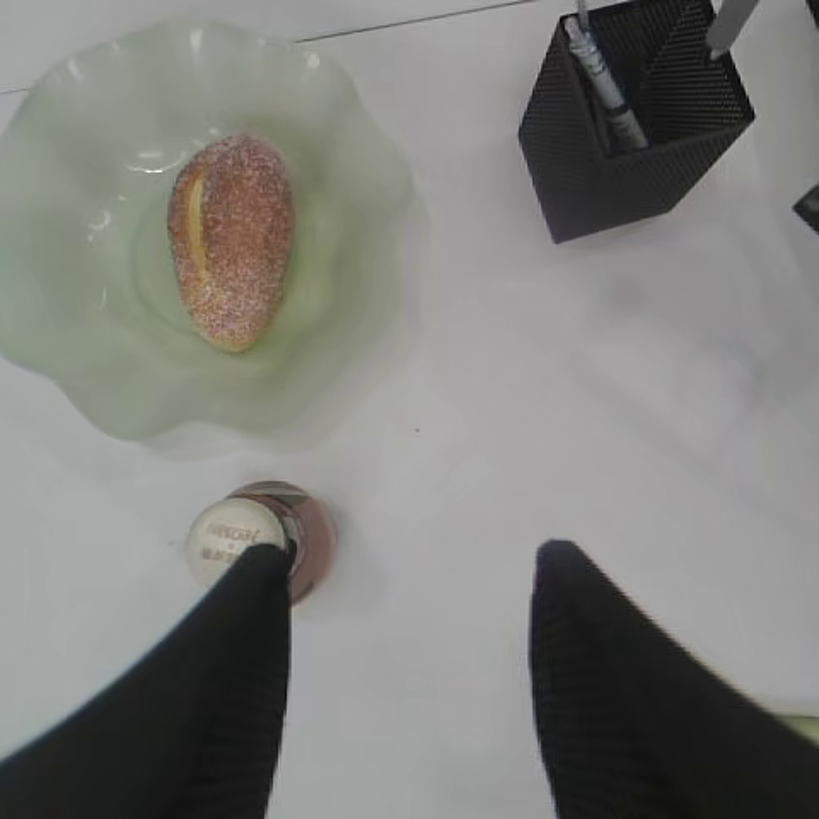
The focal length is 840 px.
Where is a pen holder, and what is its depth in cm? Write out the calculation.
Position in the image: (688, 98)
Endpoints: (520, 142), (738, 80)
Span in pixels = sqrt((738 - 520)^2 + (142 - 80)^2) = 227 px
Real span ≈ 12.3 cm
Depth = focal length * real span / span in pixels = 840 * 12.3 / 227 = 45.5 cm
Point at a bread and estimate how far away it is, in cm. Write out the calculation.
Position in the image: (229, 217)
Endpoints: (221, 141), (247, 349)
Span in pixels = sqrt((247 - 221)^2 + (349 - 141)^2) = 210 px
Real span ≈ 10.7 cm
Depth = focal length * real span / span in pixels = 840 * 10.7 / 210 = 42.8 cm
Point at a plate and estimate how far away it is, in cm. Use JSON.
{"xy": [70, 195], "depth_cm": 45.4}
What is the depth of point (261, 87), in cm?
45.9
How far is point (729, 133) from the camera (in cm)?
38.7
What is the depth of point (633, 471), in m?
0.457
